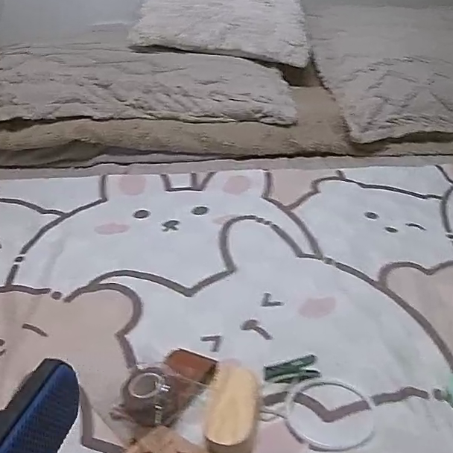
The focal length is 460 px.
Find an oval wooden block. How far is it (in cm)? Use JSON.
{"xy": [234, 414], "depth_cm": 35.1}
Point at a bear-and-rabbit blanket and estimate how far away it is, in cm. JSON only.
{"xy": [197, 258], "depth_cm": 57.0}
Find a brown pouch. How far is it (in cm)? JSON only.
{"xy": [189, 366], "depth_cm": 40.6}
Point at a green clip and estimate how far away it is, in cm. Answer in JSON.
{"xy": [290, 367], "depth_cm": 40.7}
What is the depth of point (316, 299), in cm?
51.2
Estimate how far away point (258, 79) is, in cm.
88.9
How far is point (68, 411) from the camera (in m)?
0.100
